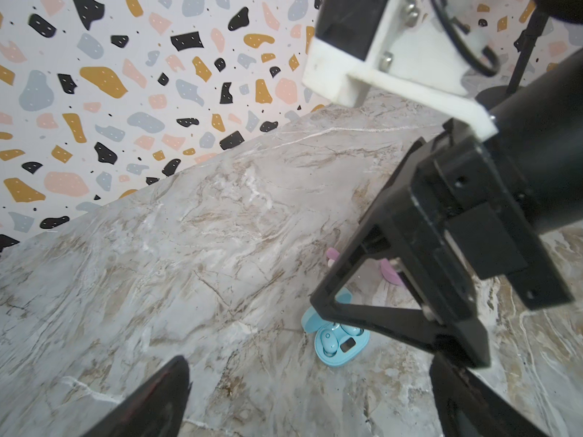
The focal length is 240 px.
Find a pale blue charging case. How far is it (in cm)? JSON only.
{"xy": [351, 343], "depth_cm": 24.1}
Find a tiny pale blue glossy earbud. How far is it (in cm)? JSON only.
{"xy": [329, 342], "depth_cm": 24.2}
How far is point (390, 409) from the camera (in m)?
0.220
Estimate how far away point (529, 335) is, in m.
0.238
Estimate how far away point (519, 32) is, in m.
0.577
